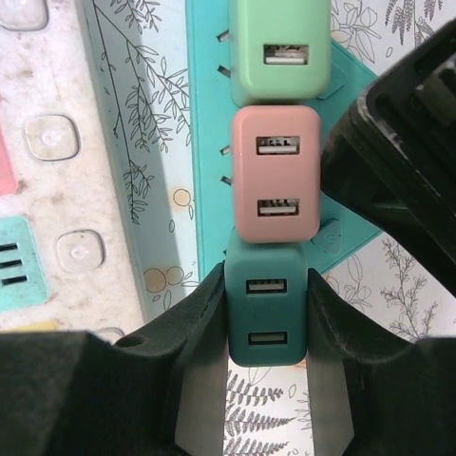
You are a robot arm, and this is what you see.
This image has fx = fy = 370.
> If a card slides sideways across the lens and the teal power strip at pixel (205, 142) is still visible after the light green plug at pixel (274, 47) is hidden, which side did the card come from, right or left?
right
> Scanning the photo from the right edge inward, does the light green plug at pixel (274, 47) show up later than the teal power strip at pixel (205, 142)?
no
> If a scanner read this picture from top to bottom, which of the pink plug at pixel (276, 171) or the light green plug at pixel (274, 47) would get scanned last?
the pink plug
